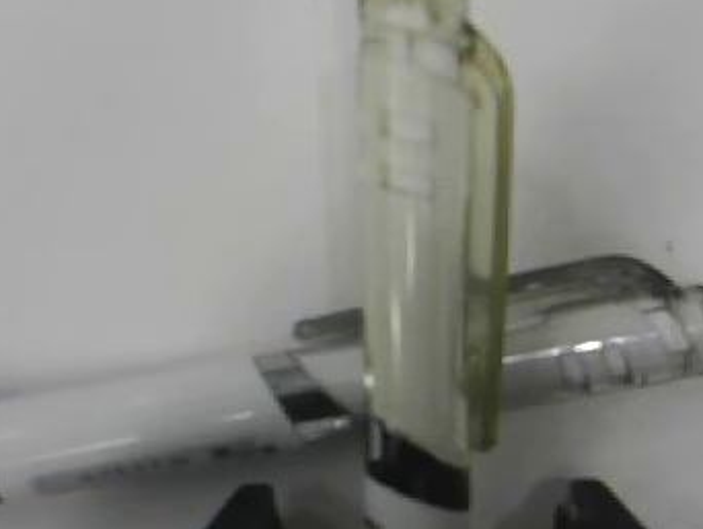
**Question:** Looking at this photo, what's the depth of pixel (40, 130)? Use cm. Reply in plain English.
**Answer:** About 12.2 cm from the camera.

**Question:** Using depth, how far is the grey-and-white pen at (132, 431) from pixel (40, 130)? Use cm. Reply in plain English.
**Answer:** I get 3.7 cm.

**Question:** Could you estimate how far pixel (521, 412) is from the camera? Use cm. Reply in plain English.
**Answer:** 12.3 cm.

**Question:** Now find how far pixel (72, 324) is from pixel (430, 307). Use cm. Reply in plain English.
**Answer:** 4.7 cm

**Question:** So how far away from us is the grey-and-white pen at (132, 431) in this picture? Use cm. Reply in plain English.
**Answer:** Roughly 11.3 cm.

